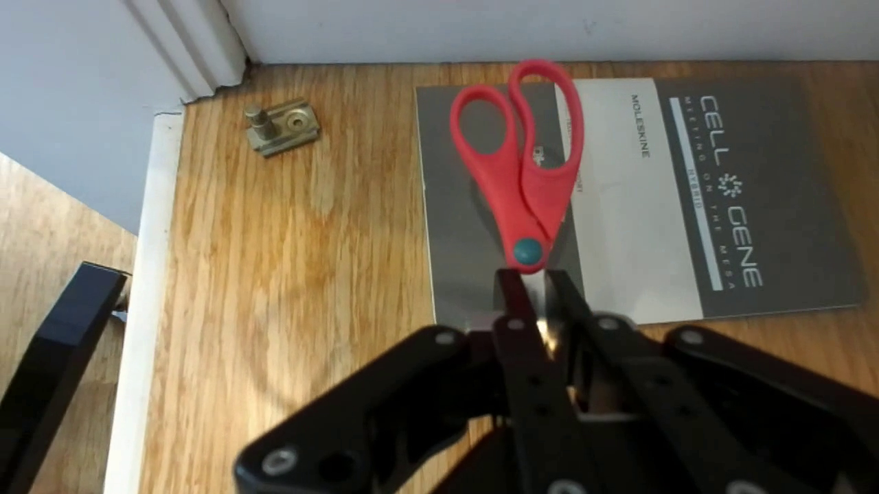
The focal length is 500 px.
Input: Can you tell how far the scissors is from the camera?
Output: Maybe 18.5 cm.
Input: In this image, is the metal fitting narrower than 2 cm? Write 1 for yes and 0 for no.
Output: 0
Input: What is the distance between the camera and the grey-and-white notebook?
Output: Roughly 24.6 cm.
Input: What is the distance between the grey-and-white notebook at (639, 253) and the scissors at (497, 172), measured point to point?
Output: Best guess: 10.2 cm.
